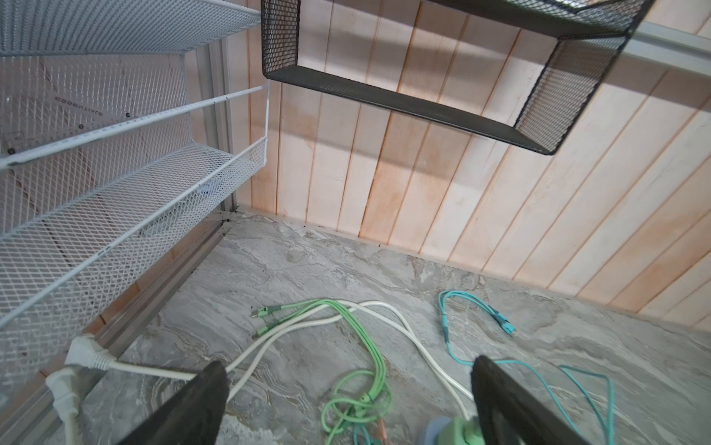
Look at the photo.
If the gripper's fingertips can travel only 500 mm, is the white plug seen at (87, 354) out of reach? -> no
Is the white-corded plug seen at (60, 381) too far for the gripper's fingertips, given they can travel 600 mm at most? -> no
